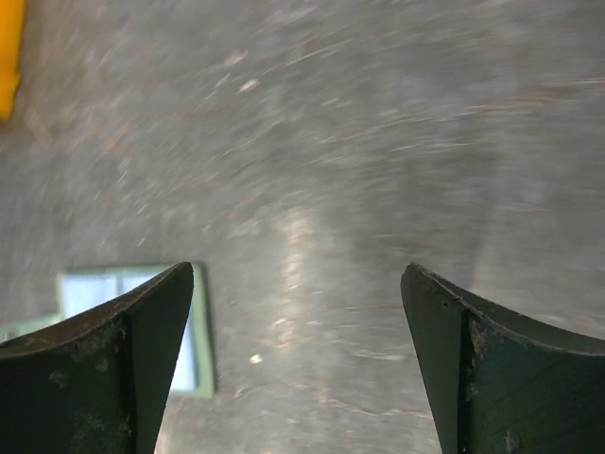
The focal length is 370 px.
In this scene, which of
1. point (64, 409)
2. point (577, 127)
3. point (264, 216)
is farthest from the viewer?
point (264, 216)

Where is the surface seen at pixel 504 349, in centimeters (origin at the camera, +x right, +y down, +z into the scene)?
(4.2, 2.5, 7.7)

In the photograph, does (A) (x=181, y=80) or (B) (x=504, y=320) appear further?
(A) (x=181, y=80)

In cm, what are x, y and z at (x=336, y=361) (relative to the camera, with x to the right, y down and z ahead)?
(2.4, 9.2, 25.7)

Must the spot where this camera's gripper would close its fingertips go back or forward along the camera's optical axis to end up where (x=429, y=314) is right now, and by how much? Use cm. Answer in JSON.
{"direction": "back", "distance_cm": 3.0}

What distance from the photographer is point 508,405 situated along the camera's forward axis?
75mm

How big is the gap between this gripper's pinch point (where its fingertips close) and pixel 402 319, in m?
0.122

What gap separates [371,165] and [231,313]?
0.495 ft

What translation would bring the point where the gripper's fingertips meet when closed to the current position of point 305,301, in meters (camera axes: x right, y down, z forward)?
(0.006, 0.034, 0.113)

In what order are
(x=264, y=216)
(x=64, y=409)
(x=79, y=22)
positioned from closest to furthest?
(x=64, y=409) < (x=264, y=216) < (x=79, y=22)

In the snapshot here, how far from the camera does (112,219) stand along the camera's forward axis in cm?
31.9

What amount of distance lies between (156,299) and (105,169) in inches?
9.94

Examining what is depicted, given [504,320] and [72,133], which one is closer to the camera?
[504,320]

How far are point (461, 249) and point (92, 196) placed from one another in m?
0.303

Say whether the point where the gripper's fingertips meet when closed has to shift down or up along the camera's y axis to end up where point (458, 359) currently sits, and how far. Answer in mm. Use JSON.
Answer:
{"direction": "down", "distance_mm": 17}

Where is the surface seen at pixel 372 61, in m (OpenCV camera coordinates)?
(0.047, -0.109, 0.242)

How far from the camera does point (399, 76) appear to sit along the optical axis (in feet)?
0.779

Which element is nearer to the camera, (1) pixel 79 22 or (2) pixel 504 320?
(2) pixel 504 320

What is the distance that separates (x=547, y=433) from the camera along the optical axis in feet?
0.221

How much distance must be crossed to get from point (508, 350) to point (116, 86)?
1.126ft

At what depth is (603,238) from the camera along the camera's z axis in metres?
0.204

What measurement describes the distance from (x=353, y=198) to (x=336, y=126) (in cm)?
5.0

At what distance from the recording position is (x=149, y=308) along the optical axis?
108mm

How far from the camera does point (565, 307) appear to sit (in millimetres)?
211

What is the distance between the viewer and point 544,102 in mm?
211

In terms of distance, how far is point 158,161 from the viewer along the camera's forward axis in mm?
301

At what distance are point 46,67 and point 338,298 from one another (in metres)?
0.338
